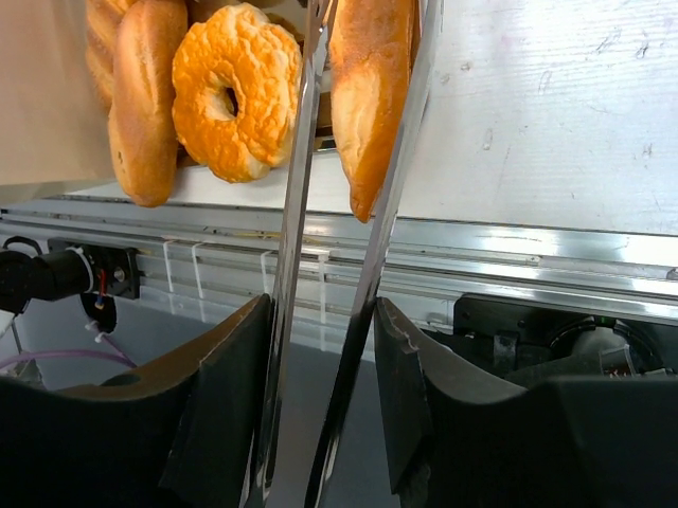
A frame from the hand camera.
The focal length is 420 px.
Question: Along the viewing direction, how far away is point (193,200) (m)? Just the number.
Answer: 0.447

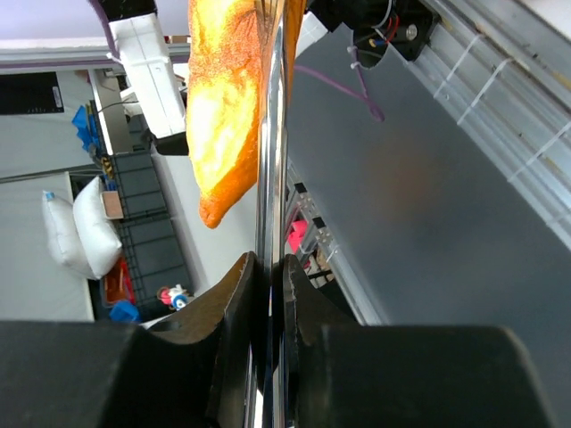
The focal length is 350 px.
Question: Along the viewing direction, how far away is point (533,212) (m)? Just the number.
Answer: 0.403

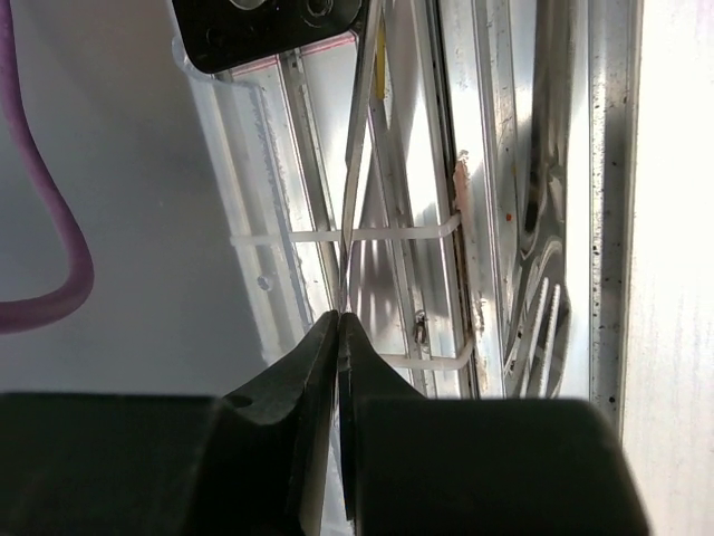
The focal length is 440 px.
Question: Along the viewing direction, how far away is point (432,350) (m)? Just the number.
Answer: 0.162

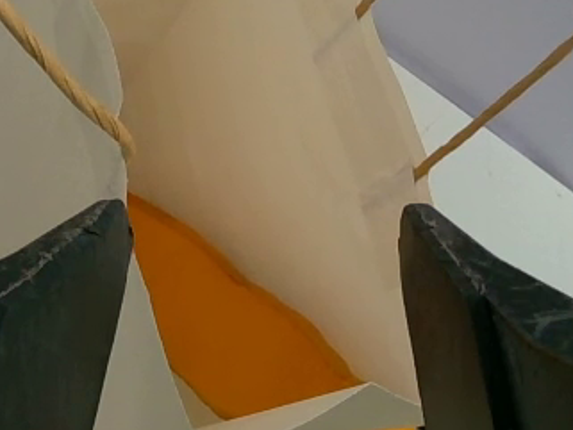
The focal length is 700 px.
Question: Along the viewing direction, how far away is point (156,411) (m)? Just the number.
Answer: 0.201

